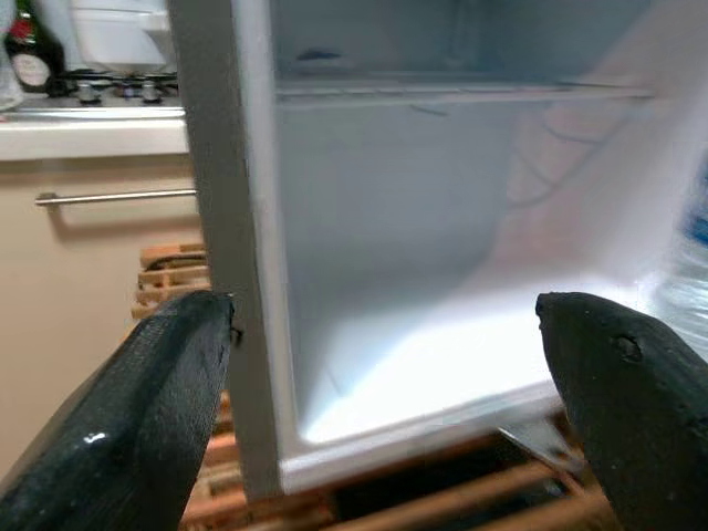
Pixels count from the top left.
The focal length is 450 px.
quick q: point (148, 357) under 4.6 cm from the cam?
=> No.
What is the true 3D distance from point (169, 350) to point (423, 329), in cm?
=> About 32.4 cm.
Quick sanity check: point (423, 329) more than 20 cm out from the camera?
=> Yes.
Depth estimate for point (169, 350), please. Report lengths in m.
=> About 0.069 m.
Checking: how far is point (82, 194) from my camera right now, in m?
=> Approximately 0.573 m.
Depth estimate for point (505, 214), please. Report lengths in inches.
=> Roughly 19.4 in.
